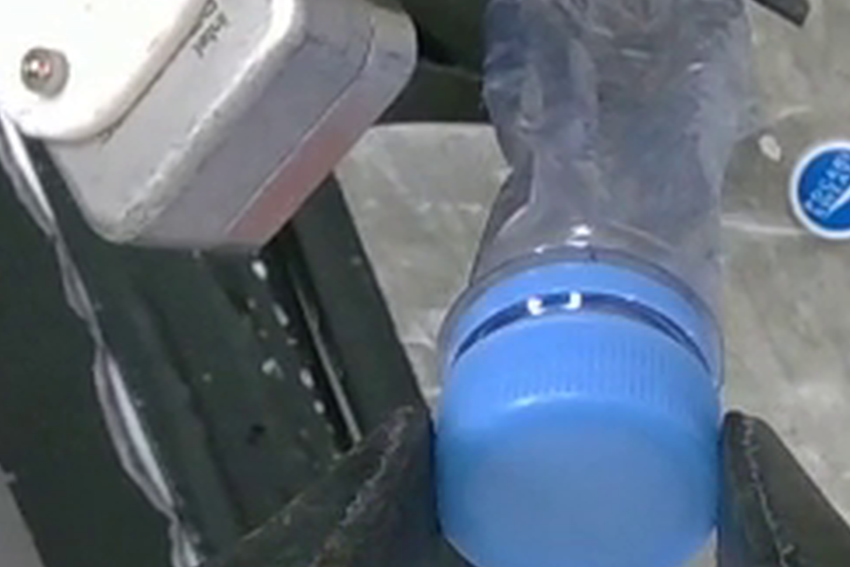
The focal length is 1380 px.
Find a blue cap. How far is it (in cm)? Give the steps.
Location: (578, 425)
Edge pixels: (438, 428), (718, 428)
Span in pixels = 718 - 438 = 280 px
Physical span ≈ 2.9 cm
Distance from the camera = focal length * physical span / span in pixels = 1380 * 2.9 / 280 = 14.3 cm
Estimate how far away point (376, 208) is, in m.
0.45
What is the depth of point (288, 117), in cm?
16.3
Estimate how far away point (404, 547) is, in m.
0.11
